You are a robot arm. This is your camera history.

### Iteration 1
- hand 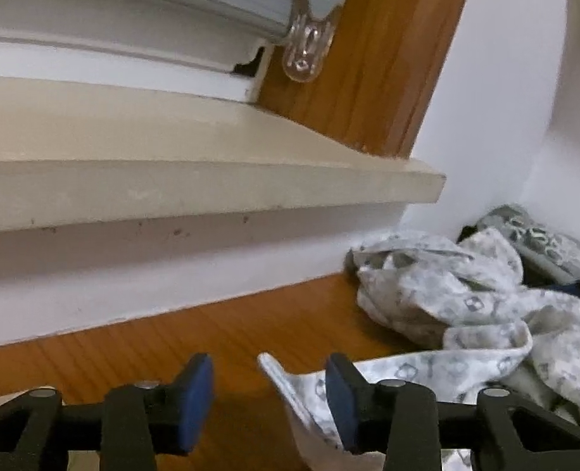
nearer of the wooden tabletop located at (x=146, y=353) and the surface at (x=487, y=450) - the surface at (x=487, y=450)

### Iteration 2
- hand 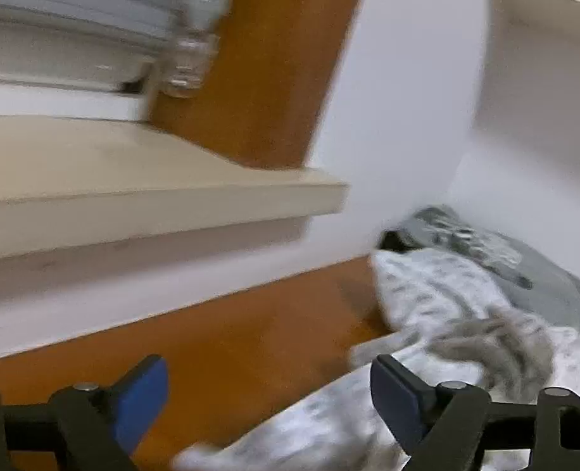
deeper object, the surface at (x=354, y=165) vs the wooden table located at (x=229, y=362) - the surface at (x=354, y=165)
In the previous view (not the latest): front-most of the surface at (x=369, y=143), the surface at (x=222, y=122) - the surface at (x=222, y=122)
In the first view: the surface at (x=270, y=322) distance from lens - 30.7 cm
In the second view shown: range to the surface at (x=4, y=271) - 20.7 cm
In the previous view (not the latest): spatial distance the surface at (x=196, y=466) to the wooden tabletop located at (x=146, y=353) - 7.4 cm
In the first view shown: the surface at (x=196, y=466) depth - 18.4 cm
